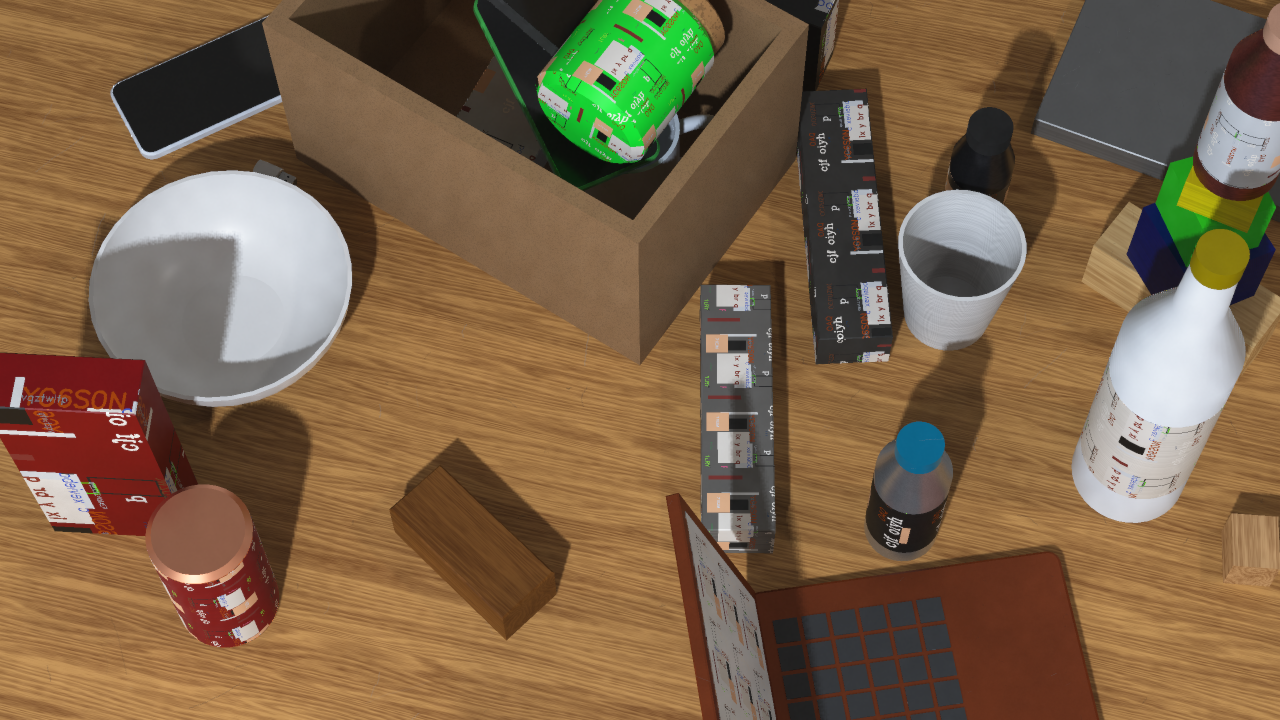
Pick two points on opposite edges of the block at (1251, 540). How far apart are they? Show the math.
Real size ≈ 4.5 cm
Edge pixels: (1251, 515), (1251, 584)
Apparent size = 584 - 515 = 69 px
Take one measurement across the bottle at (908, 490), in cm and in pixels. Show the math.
Real size ≈ 4.8 cm
Edge pixels: (872, 481), (946, 500)
Apparent size = √((946 - 872)² + (500 - 481)²) = 76 px
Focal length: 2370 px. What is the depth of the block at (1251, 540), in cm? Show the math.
Depth = focal length · real size / apparent size = 2370 · 4.5 / 69 = 154.6 cm
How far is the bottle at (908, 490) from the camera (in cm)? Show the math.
Depth = focal length · real size / apparent size = 2370 · 4.8 / 76 = 149.7 cm
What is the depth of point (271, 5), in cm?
177.9
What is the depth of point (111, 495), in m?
1.526
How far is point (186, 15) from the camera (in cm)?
177.5
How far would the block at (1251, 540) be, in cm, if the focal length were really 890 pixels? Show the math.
Depth = focal length · real size / apparent size = 890 · 4.5 / 69 = 58.0 cm
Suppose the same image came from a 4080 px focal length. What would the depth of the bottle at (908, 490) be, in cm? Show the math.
Depth = focal length · real size / apparent size = 4080 · 4.8 / 76 = 257.7 cm
